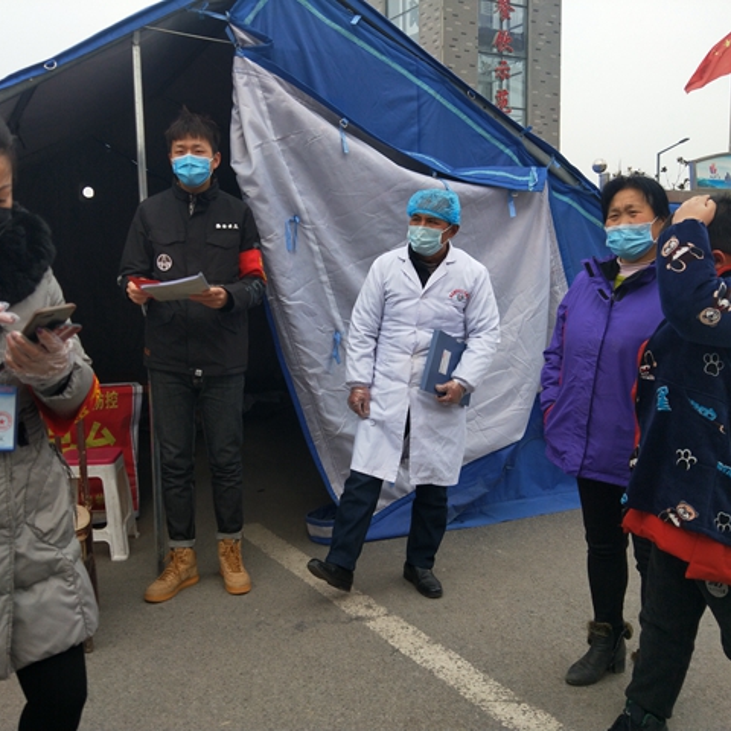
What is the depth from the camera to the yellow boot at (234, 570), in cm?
275.0
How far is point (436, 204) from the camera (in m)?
2.665
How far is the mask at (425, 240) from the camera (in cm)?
266.0
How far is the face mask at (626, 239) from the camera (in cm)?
199.0
